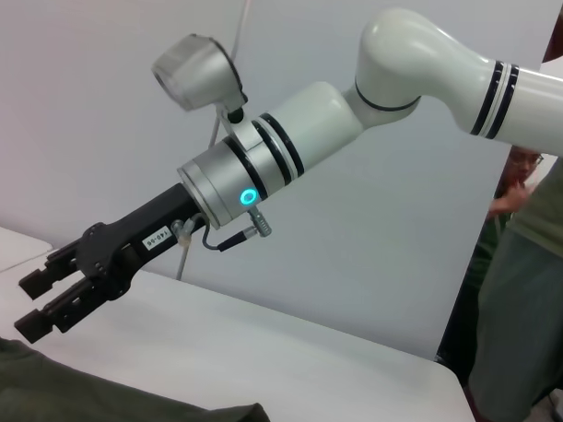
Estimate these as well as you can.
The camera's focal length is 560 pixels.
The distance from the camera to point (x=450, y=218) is 773 mm.
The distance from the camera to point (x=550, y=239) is 969 mm.
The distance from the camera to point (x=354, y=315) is 807 mm.
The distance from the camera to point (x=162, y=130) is 786 mm.
